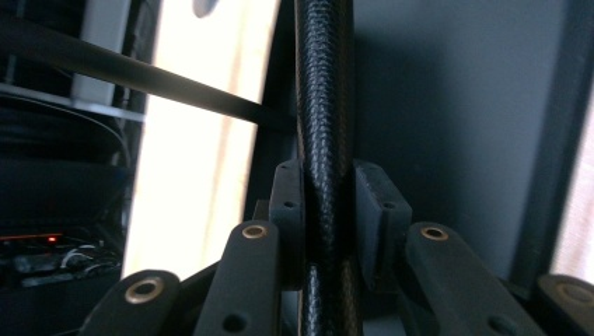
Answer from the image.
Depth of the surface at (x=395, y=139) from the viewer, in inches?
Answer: I'd say 6.8 in.
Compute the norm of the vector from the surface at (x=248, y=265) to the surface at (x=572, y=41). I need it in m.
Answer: I get 0.160 m.
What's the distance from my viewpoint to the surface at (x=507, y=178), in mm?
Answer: The surface at (x=507, y=178) sits about 137 mm away.
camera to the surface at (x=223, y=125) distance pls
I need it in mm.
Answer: The surface at (x=223, y=125) sits about 265 mm away.
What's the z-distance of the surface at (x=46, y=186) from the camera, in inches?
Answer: Somewhere near 46.4 in.
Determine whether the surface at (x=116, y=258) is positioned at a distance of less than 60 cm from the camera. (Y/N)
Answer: N
